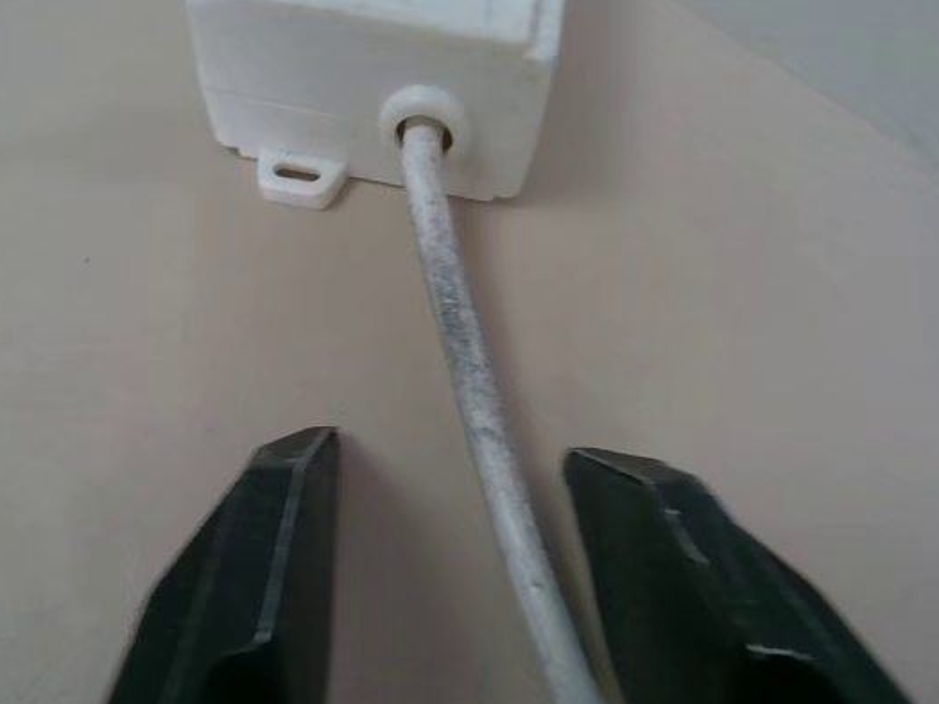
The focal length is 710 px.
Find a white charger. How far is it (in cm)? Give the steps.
Pixel: (318, 60)
Opposite edges: (203, 88), (549, 88)
Size in the image = 549 - 203 = 346 px
Physical size ≈ 5.4 cm
Distance = focal length · physical size / size in the image = 710 · 5.4 / 346 = 11.1 cm
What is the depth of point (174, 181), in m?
0.124
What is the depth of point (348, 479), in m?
0.101
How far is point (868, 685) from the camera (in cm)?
6.3
